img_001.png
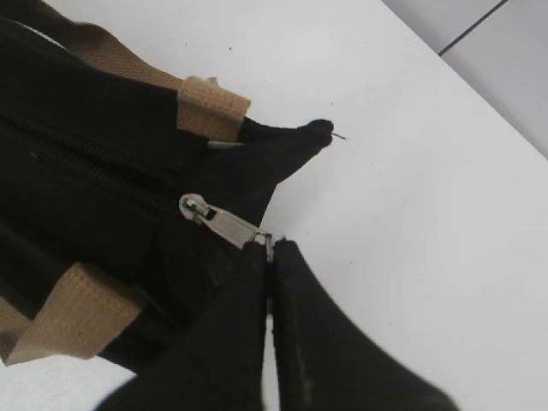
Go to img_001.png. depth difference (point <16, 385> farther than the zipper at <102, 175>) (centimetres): 13.4
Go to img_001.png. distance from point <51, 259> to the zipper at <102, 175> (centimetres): 3.2
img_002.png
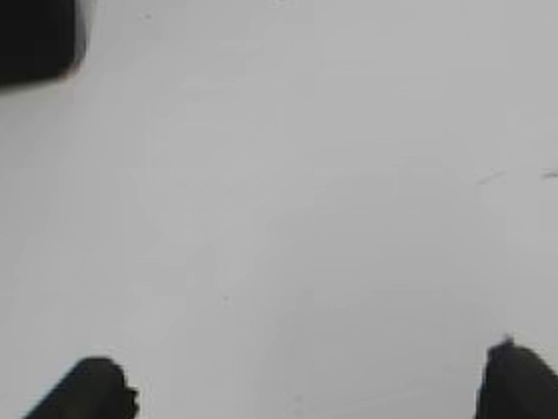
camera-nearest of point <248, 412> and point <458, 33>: point <248, 412>
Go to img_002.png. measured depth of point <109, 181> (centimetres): 38.5
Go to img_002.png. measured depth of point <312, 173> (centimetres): 38.5
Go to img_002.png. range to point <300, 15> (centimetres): 42.8
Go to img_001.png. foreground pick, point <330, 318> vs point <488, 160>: point <330, 318>
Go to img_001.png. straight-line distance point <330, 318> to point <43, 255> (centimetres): 10.5
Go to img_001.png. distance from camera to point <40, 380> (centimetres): 27.8
